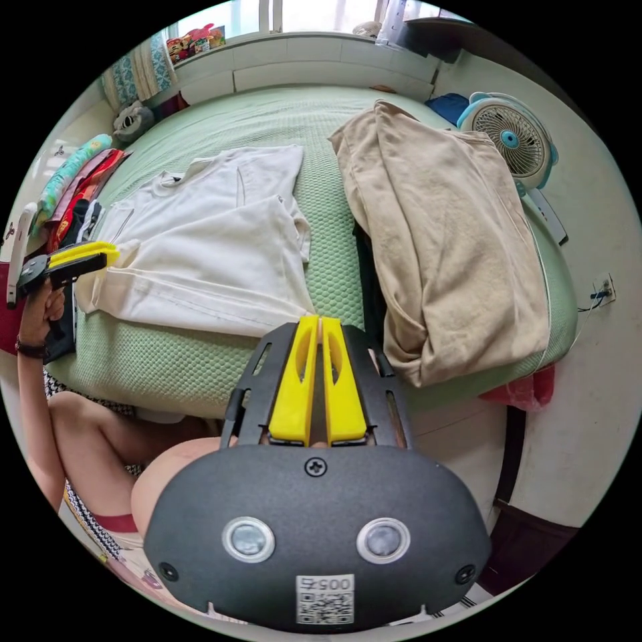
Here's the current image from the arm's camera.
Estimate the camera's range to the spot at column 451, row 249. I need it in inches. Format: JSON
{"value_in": 4.8}
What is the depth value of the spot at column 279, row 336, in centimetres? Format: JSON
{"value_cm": 9.9}
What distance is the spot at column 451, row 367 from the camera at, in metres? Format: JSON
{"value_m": 0.110}
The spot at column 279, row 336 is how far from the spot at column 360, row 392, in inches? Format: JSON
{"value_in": 2.0}
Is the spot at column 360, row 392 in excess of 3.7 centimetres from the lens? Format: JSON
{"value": true}
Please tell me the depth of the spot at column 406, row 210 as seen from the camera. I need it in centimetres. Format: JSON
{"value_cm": 13.3}
